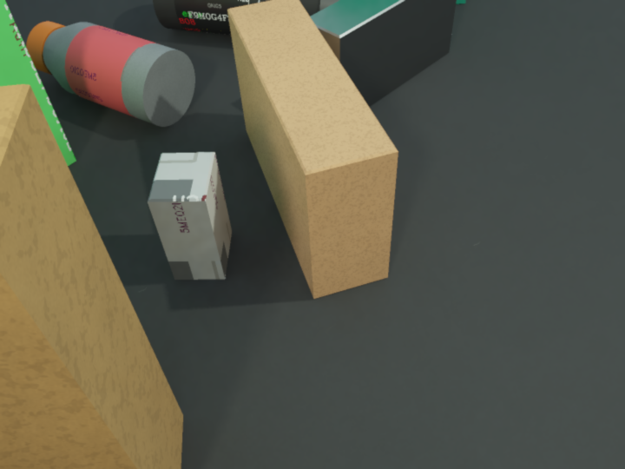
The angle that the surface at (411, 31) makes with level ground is 90 deg.
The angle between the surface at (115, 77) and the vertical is 34 deg.
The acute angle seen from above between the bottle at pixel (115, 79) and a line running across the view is 31 deg.
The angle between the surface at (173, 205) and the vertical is 2 deg.
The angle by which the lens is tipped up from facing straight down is 42 deg.
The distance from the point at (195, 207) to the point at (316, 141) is 0.055 metres.
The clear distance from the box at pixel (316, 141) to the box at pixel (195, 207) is 0.024 metres.
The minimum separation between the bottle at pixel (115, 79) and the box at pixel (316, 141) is 0.041 metres.
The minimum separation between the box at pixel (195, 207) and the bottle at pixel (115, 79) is 0.075 metres.
